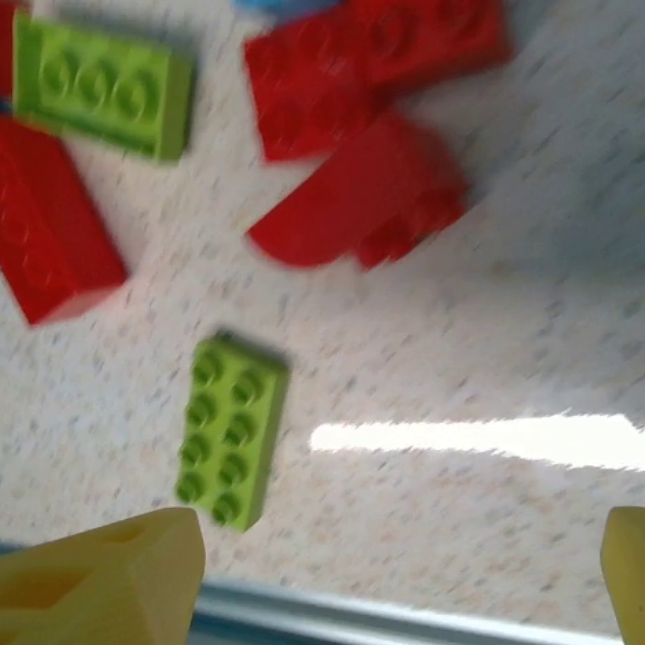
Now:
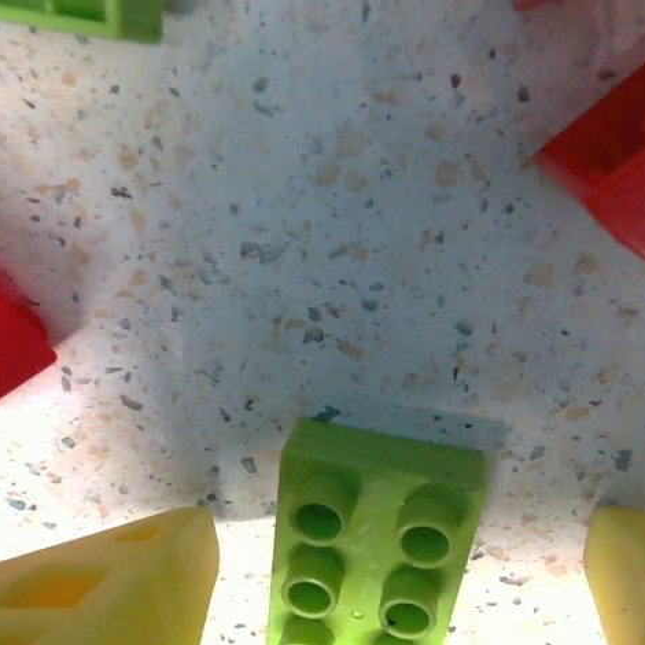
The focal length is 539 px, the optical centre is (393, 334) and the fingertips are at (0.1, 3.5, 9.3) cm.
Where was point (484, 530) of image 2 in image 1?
[288, 416]
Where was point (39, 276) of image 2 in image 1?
[128, 245]
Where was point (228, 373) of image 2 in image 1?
[190, 308]
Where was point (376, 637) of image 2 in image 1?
[228, 457]
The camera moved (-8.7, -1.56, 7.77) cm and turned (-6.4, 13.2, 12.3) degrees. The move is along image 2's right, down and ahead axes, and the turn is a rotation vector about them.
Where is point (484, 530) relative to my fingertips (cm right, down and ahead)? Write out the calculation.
Match in image 1: (288, 416)
Lens distortion: small
With the camera's turn undone = (288, 416) rotated by (6.4, -13.2, -12.3) degrees = (169, 394)
Parallax in x = 169 - 484 = -315 px
Pixels from centre = 169 - 393 = -224 px
Depth = (focal length · move right - pixels from centre · move ahead) / parallax = (539 · (-8.7) - (-224) · 7.77) / (-315) = (-4689.3 - (-1740.48)) / (-315) = -2948.82 / (-315) = 9.4 cm
Right of the camera = (x - centre x) · depth / focal length = (484 - 393) · 9.4 / 539 = 1.6 cm
Down from the camera = (y - centre y) · depth / focal length = (530 - 334) · 9.4 / 539 = 3.4 cm
Offset = (right, down, depth) - fingertips = (1.6, 3.4, 9.4) - (0.1, 3.5, 9.3) = (1.5, -0.1, 0.1) cm
Would the fingertips close on that exact spot? yes
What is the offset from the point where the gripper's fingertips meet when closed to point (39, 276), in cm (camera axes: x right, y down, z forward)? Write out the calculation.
Match in image 1: (128, 245)
Lens distortion: small
With the camera's turn undone = (128, 245) rotated by (6.4, -13.2, -12.3) degrees = (-81, 247)
Parallax in x = -81 - 39 = -120 px
Pixels from centre = -81 - 393 = -474 px
Depth = (focal length · move right - pixels from centre · move ahead) / parallax = (539 · (-8.7) - (-474) · 7.77) / (-120) = (-4689.3 - (-3682.98)) / (-120) = -1006.32 / (-120) = 8.4 cm
Right of the camera = (x - centre x) · depth / focal length = (39 - 393) · 8.4 / 539 = -5.5 cm
Down from the camera = (y - centre y) · depth / focal length = (276 - 334) · 8.4 / 539 = -0.9 cm
Offset = (right, down, depth) - fingertips = (-5.5, -0.9, 8.4) - (0.1, 3.5, 9.3) = (-5.6, -4.4, -0.9) cm
Would the fingertips close on that exact spot? no
